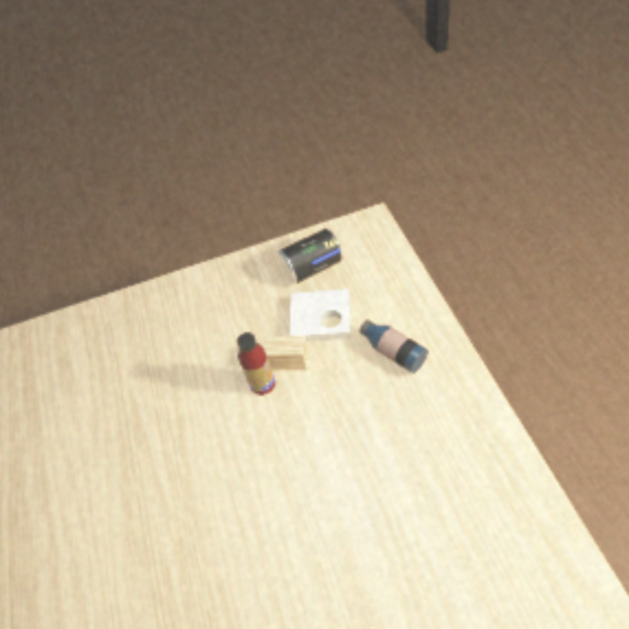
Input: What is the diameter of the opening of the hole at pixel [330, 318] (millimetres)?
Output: 42
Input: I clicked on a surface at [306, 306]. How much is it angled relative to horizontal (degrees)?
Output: 0
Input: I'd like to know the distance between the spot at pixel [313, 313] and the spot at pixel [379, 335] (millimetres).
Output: 144
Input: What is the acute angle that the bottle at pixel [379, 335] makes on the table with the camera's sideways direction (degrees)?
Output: 42
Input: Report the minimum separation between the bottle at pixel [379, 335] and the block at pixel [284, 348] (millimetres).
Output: 95
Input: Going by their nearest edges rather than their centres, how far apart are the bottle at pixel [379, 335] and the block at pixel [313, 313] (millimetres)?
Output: 17
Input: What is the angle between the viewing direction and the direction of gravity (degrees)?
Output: 37
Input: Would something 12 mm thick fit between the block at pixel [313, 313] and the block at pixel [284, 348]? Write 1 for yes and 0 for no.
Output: 1
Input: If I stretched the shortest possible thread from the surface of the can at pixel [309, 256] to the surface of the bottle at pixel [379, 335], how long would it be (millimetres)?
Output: 154
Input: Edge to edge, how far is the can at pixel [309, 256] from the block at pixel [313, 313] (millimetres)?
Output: 23
